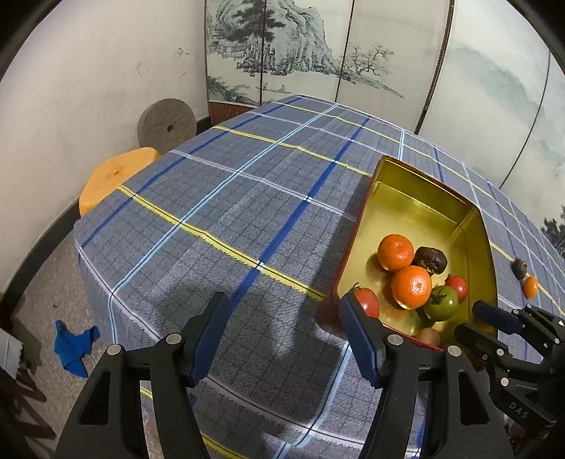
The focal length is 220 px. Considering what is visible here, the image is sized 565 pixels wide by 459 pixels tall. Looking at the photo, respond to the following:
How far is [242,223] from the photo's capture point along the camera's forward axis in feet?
0.746

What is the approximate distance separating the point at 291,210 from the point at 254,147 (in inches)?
6.11

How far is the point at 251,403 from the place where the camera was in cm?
12.0

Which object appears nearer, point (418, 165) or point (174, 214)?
point (174, 214)

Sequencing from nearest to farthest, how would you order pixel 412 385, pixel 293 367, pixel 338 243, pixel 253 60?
pixel 412 385 < pixel 293 367 < pixel 338 243 < pixel 253 60

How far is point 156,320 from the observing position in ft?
0.498

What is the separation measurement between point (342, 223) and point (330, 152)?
16.3 centimetres

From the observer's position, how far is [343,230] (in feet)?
0.764

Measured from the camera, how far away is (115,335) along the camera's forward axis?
0.136 metres

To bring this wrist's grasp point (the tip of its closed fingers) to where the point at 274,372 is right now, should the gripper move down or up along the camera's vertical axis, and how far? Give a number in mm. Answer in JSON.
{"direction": "down", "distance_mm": 64}

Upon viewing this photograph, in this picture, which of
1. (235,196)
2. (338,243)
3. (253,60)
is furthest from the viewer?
(253,60)

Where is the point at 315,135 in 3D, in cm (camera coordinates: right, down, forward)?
(6.2, -19.7, 37.7)

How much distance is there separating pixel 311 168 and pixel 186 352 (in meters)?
0.287

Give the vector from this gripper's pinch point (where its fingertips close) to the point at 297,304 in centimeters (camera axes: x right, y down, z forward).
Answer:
(1.2, 2.0, 4.6)

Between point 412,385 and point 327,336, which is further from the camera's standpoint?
point 327,336

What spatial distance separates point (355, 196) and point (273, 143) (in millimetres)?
169

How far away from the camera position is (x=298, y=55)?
878 mm

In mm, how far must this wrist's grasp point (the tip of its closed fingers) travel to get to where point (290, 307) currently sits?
50

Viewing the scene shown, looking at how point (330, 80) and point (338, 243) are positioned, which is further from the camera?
point (330, 80)

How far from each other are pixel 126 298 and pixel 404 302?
0.827 feet

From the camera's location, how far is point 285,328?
0.163 m

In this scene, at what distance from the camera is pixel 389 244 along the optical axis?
0.623 feet

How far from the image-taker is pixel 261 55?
0.958m

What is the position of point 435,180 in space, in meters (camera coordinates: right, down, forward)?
(0.216, -0.083, 0.243)

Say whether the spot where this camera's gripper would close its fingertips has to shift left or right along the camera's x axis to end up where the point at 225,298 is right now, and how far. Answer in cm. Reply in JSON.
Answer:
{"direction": "left", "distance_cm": 3.0}

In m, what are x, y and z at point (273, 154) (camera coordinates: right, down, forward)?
(-0.015, -0.130, 0.318)

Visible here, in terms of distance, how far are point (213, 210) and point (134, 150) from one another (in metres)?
0.667
